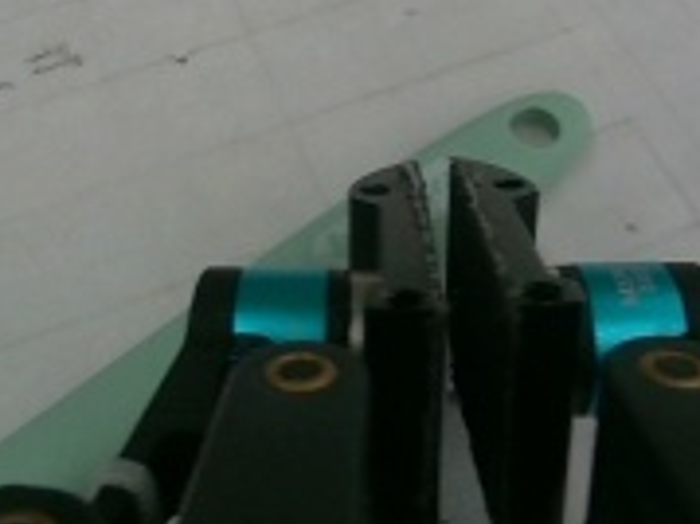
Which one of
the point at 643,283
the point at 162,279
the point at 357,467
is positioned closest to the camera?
the point at 357,467

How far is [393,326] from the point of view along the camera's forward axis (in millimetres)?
74

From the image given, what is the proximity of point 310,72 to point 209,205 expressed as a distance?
0.091ft

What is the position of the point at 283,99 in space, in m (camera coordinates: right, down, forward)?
(-0.010, -0.025, 0.131)

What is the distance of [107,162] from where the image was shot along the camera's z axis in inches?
5.00

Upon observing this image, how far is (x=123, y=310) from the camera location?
0.116 metres

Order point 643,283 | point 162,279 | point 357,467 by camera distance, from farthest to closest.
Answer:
point 162,279, point 643,283, point 357,467

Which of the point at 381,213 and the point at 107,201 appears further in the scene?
the point at 107,201

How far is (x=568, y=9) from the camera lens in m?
0.137

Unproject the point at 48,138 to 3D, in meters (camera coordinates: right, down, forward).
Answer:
(-0.046, -0.019, 0.129)

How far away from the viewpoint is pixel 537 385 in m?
0.076

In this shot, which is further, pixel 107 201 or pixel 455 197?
pixel 107 201

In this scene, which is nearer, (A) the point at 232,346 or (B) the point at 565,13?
(A) the point at 232,346

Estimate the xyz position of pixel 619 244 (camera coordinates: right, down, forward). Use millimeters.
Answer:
(37, -3, 118)

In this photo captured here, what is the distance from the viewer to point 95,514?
0.196 ft

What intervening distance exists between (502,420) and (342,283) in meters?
0.020

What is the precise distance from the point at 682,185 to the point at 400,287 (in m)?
0.063

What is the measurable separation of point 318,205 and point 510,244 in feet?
0.149

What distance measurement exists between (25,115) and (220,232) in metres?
0.039

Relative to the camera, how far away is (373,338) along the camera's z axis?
0.246 feet

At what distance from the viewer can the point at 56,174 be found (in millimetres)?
126

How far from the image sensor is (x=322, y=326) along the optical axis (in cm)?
8.1

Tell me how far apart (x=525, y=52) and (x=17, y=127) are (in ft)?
0.264
